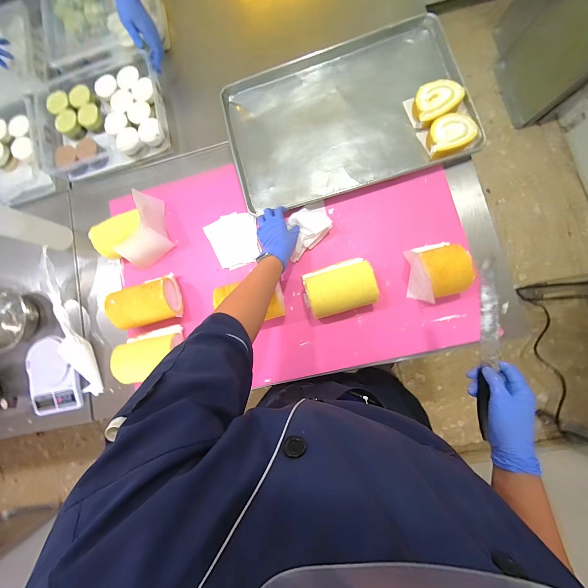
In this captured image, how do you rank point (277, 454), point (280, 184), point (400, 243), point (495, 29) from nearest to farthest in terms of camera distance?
point (277, 454) → point (400, 243) → point (280, 184) → point (495, 29)

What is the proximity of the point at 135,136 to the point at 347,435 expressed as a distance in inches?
34.46

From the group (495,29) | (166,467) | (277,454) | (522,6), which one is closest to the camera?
(166,467)

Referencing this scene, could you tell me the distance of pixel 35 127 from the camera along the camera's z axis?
73.0cm

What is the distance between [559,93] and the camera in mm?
1143

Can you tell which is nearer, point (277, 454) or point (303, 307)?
point (277, 454)

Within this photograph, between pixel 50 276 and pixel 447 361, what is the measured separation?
1.513 metres

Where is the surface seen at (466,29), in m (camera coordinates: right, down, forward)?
(0.928, -1.419, 1.380)

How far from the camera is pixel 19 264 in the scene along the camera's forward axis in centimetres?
74.8

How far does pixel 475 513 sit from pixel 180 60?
118.6cm

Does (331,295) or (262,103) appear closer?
(331,295)

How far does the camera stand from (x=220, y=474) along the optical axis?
184 mm

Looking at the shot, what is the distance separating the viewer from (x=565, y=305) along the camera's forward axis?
3.625 feet

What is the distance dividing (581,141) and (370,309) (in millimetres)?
1481

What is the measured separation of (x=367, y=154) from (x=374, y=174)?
0.064 m

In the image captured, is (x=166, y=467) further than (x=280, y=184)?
No

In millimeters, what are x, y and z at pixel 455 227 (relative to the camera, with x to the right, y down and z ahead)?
(386, -160, 613)

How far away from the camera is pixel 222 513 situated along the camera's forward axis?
0.553 feet

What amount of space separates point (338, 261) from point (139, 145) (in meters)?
0.633

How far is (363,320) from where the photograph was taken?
2.048 feet

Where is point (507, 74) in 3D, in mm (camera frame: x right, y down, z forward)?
(1081, -1112, 1300)

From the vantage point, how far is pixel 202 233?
0.698 metres

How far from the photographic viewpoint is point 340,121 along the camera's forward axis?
0.687m
